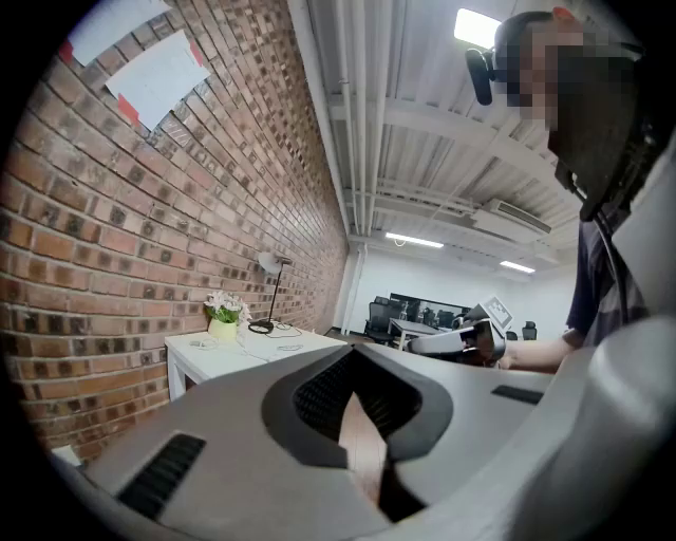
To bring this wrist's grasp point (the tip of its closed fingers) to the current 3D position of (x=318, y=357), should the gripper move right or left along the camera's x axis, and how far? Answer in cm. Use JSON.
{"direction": "left", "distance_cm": 2.7}

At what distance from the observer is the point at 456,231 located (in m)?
2.97

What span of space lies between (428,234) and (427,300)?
1.86m

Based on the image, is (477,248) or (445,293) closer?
(477,248)

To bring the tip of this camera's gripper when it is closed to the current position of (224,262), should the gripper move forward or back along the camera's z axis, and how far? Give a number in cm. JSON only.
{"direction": "forward", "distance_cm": 50.8}

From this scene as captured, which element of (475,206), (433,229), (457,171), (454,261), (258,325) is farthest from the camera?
(454,261)

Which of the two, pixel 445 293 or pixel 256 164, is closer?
pixel 256 164

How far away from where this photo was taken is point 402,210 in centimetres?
260.5

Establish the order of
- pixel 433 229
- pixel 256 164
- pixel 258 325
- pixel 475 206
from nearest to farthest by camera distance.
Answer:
pixel 256 164, pixel 258 325, pixel 475 206, pixel 433 229

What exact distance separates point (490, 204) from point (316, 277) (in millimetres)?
2796

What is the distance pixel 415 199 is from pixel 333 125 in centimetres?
167.1

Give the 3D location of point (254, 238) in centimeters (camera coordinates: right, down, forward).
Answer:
(-53.4, -14.3, 79.2)

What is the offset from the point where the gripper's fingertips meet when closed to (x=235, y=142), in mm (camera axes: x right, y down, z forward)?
(-496, -567, 371)

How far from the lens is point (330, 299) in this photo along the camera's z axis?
130.36 inches

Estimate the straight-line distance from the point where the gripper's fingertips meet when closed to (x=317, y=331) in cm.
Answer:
288.6

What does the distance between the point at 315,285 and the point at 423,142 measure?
2.30 meters

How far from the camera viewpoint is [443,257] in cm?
374.5

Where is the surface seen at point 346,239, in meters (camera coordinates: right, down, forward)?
(-0.100, -0.614, 3.879)

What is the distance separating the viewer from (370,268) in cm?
438.5

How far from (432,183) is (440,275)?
289.9 centimetres

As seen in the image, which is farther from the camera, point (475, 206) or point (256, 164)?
point (475, 206)

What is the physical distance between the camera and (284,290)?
1269 millimetres

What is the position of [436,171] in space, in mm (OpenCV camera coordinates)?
(1205, -1308, 1906)

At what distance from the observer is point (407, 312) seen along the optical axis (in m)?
4.15

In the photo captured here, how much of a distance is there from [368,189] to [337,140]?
83.1 cm

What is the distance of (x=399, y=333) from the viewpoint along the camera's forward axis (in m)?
3.21

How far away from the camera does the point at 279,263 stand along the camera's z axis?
0.90m
